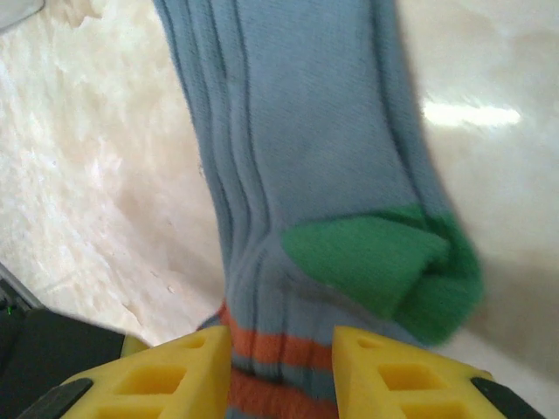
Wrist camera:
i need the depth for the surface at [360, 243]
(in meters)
About 0.101 m.
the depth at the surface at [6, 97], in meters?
About 0.295 m.
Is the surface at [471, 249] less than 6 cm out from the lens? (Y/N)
N.
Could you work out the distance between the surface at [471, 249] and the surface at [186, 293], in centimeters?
Looks like 14.5 cm.
